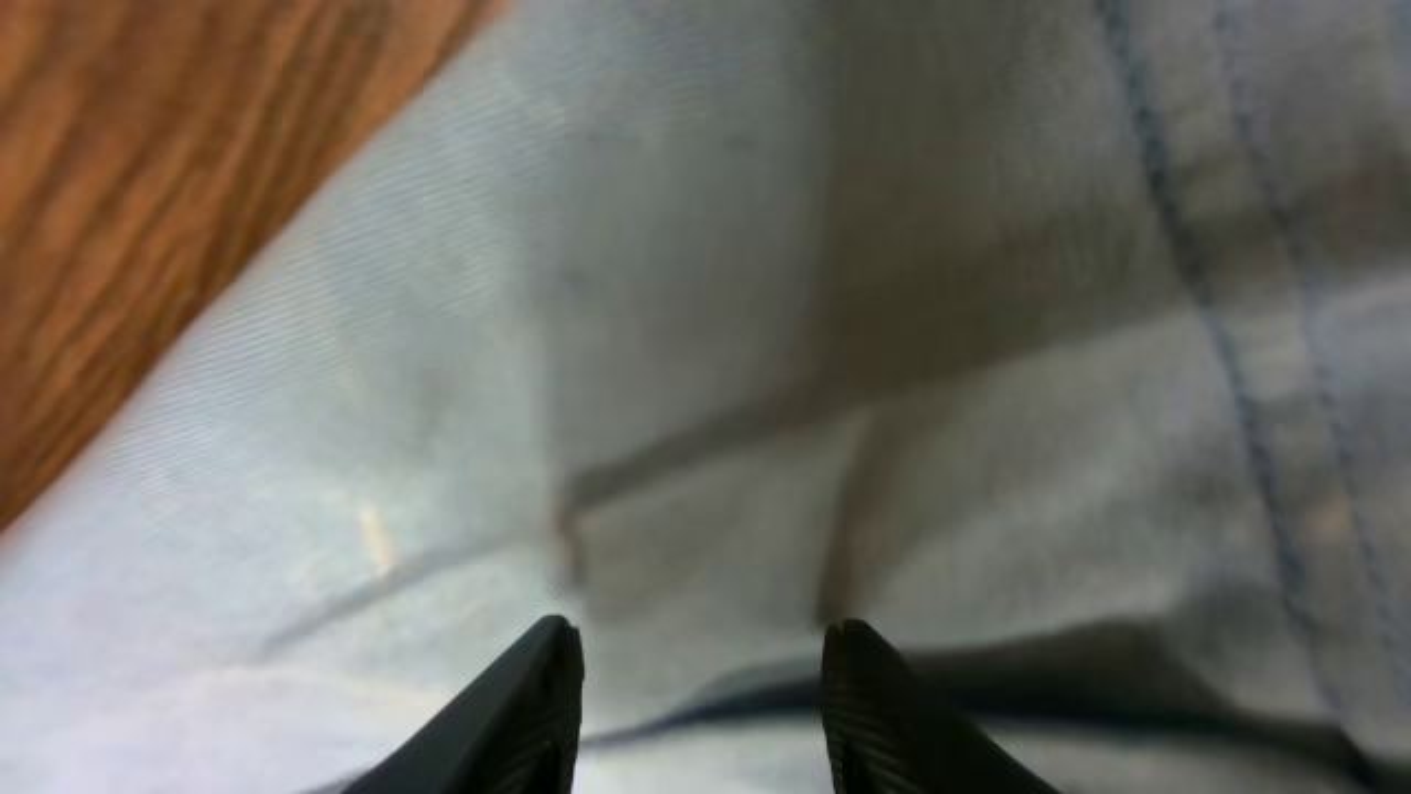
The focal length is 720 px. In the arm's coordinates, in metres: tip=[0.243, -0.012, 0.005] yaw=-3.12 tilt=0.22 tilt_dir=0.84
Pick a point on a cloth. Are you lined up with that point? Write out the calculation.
Cloth: pixel (810, 312)
Spot straight below the gripper: (714, 569)
Error right in the picture ≈ 0.010 m
Error up in the picture ≈ 0.044 m
Picture right, in the arm's axes = (cos(yaw), sin(yaw)) = (cos(-3.12), sin(-3.12)) = (-1.000, -0.022)
Picture up, in the arm's axes = (-sin(yaw), cos(yaw)) = (0.022, -1.000)
Move = error right · picture right + error up · picture up = 0.010 · (-1.000, -0.022) + 0.044 · (0.022, -1.000) = (-0.009, -0.044) m
Target = tip + move = (0.243, -0.012) + (-0.009, -0.044) = (0.234, -0.056) m
Length of the move = √((-0.009)² + (-0.044)²) = 0.045 m
Lined up (within 0.02 m)? 0.045 ≥ 0.02, so no
